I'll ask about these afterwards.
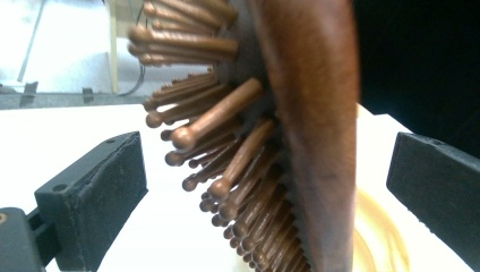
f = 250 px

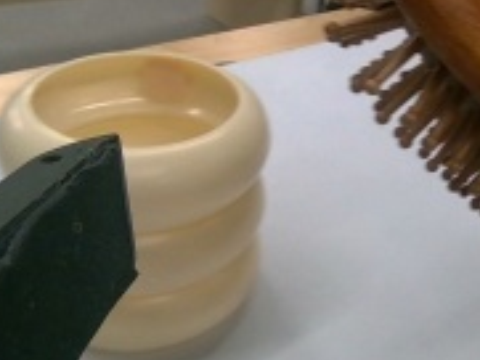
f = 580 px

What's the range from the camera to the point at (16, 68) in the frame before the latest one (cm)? around 140.8 centimetres
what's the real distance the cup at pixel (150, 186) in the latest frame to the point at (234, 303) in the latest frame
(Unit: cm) around 8.6 centimetres
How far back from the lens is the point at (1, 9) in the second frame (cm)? around 157.5 centimetres
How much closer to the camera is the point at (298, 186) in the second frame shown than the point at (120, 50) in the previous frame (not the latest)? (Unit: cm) 102.4 centimetres
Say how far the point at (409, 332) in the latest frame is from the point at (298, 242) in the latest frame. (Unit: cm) around 8.0 centimetres
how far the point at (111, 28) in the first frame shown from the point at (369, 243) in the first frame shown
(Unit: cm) around 144.5 centimetres
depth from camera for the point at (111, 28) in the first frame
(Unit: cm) around 123.6 centimetres
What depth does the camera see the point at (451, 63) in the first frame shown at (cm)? around 88.5 centimetres
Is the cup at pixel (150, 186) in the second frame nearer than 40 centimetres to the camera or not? yes
